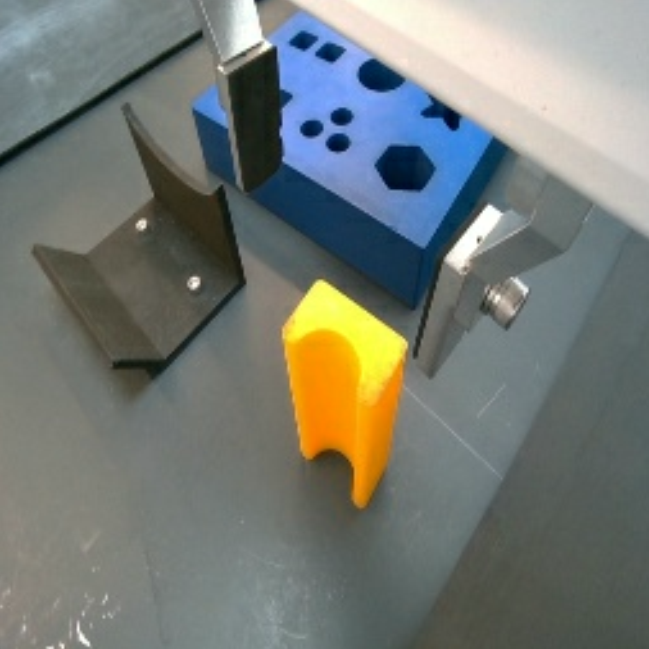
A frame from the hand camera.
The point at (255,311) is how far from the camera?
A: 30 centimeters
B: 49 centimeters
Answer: A
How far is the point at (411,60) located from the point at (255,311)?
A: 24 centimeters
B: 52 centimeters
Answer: A
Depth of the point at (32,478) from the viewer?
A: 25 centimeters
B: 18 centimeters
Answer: A
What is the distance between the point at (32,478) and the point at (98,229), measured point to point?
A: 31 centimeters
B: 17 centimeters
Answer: B
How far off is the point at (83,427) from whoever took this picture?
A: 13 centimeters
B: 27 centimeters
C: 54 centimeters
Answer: B
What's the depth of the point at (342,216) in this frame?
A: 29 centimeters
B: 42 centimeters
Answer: A
